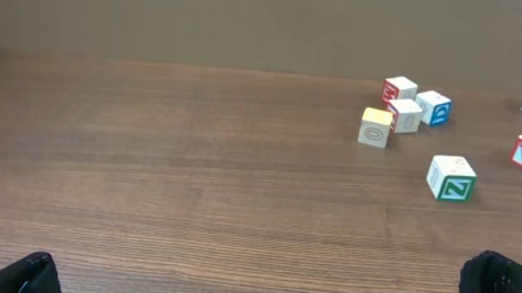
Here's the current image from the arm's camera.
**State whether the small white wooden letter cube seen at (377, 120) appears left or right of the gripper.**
right

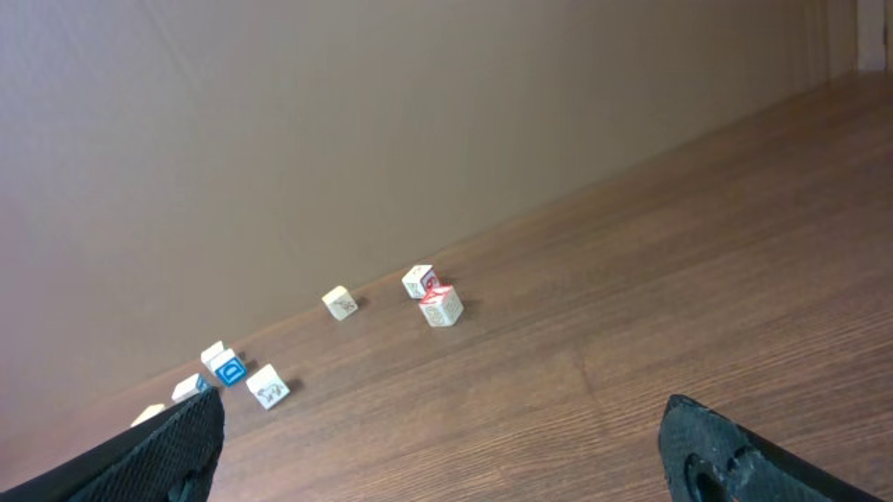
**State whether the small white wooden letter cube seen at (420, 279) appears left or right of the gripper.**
left

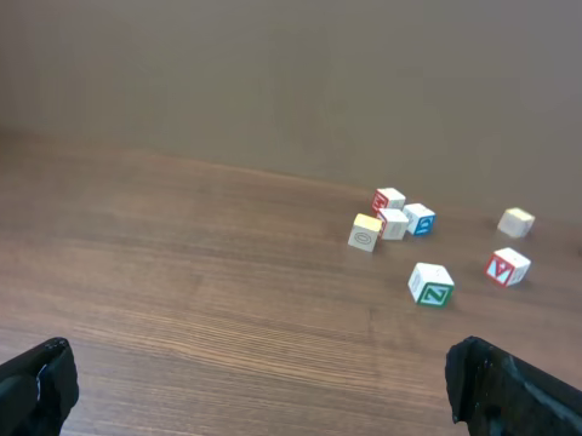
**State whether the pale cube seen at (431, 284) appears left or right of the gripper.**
right

